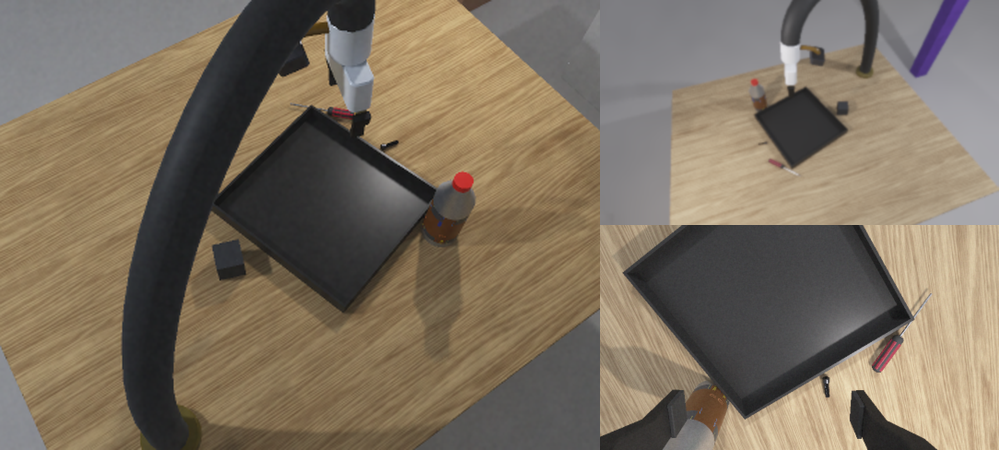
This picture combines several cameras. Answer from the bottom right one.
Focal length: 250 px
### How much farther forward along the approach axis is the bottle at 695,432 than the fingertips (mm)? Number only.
143

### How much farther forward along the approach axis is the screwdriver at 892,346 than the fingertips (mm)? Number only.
246

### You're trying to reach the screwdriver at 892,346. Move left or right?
right

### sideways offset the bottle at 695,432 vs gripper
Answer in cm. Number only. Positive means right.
-10.1

